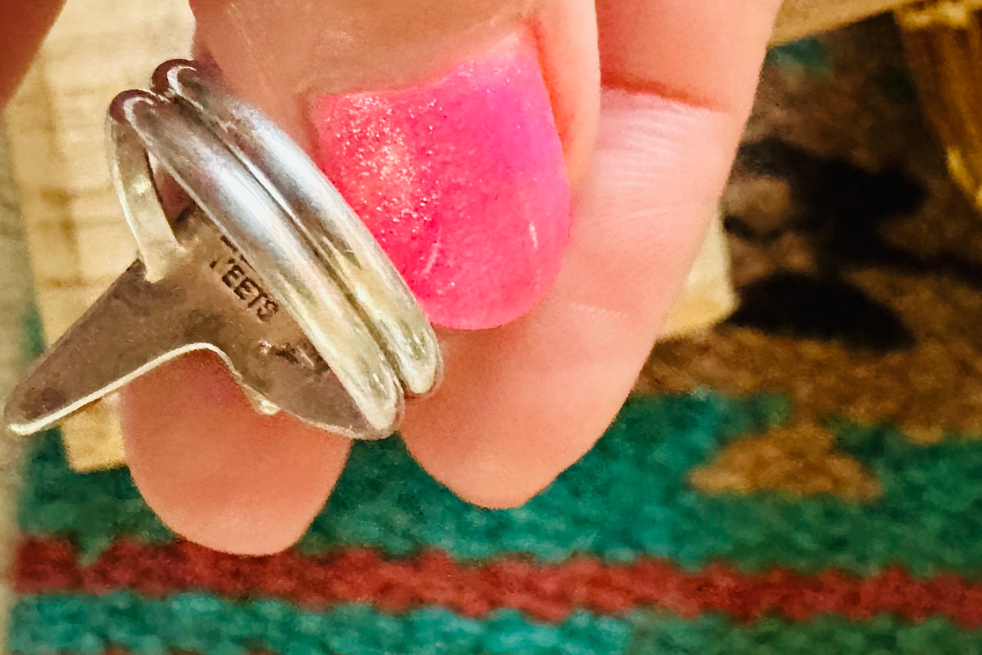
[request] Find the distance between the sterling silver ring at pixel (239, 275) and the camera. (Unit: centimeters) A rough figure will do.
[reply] 10
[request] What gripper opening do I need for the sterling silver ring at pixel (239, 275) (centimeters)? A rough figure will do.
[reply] 2
